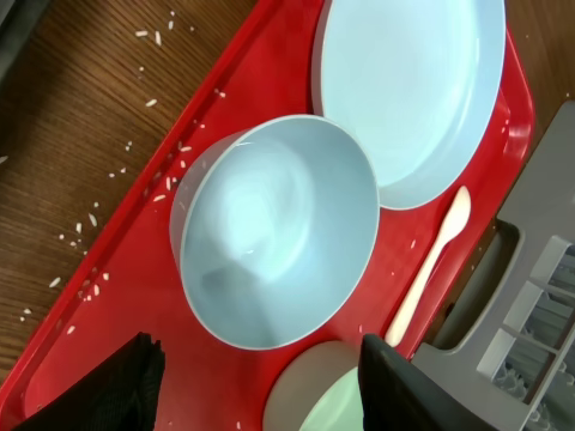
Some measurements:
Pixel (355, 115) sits 25.8 cm from the camera.
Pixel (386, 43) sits 25.8 cm from the camera.
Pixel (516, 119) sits 37.3 cm from the camera.
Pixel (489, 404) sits 34.6 cm from the camera.
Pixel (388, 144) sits 28.5 cm from the camera.
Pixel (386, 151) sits 28.5 cm from the camera.
